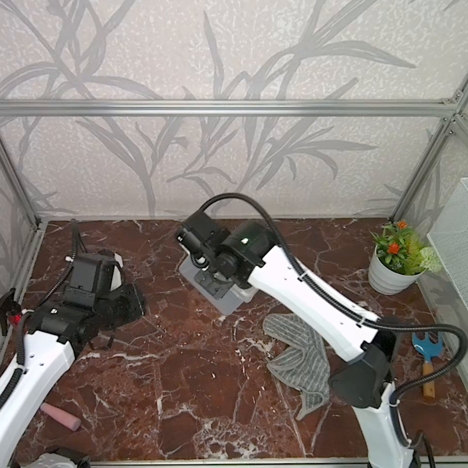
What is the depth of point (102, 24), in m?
0.832
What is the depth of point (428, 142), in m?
1.054
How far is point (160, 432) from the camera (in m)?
0.822
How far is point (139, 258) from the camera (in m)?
1.140
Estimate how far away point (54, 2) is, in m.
0.796
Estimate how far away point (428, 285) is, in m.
1.115
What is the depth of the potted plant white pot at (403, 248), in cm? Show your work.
Endpoints: (381, 225), (425, 272)
Physical span ≈ 15.6 cm
Apparent span = √((425 − 381)² + (272 − 225)²) = 64 px
Focal length ≈ 380 px
Depth = focal length × physical span ÷ apparent span = 380 × 15.6 ÷ 64 = 92.6 cm
